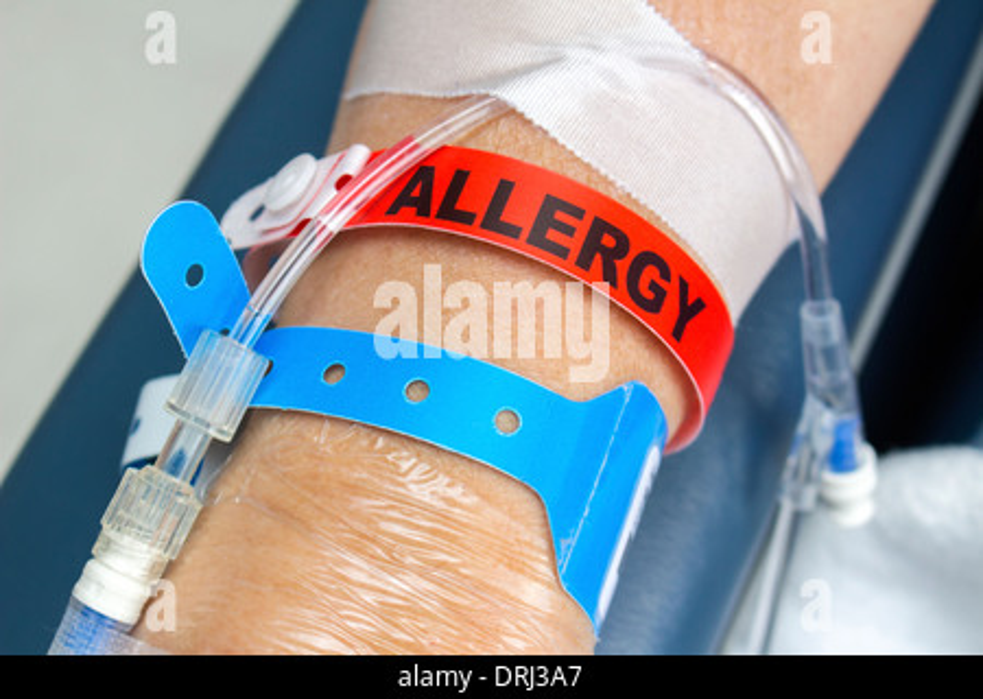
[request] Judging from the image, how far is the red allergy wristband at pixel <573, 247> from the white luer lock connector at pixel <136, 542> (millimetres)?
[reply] About 84 millimetres apart.
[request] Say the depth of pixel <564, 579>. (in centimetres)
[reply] I'd say 22.9 centimetres.
